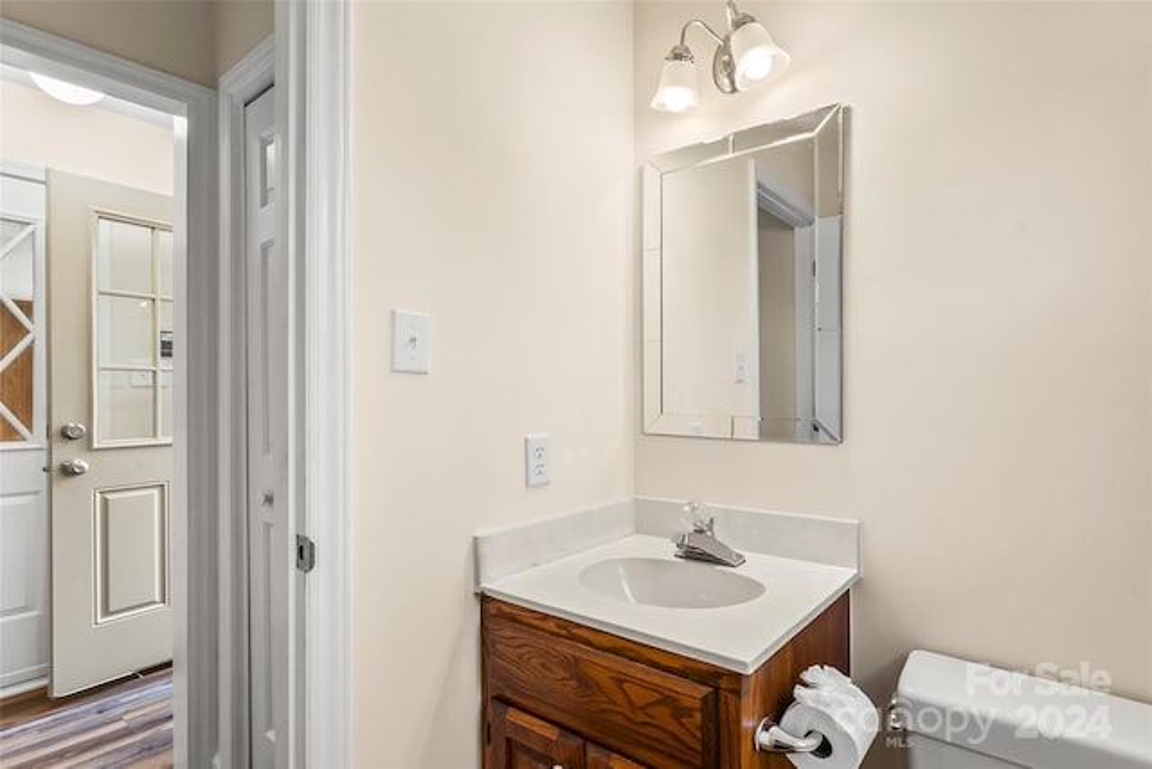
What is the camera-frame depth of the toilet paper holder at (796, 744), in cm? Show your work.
Opposite edges: (754, 732), (830, 752)
Physical size across the line of sight: about 11.7 cm
Size in pixels = sqrt((830 - 754)^2 + (752 - 732)^2) = 79 px
Focal length: about 620 px
Depth = focal length * physical size / size in pixels = 620 * 11.7 / 79 = 91.8 cm
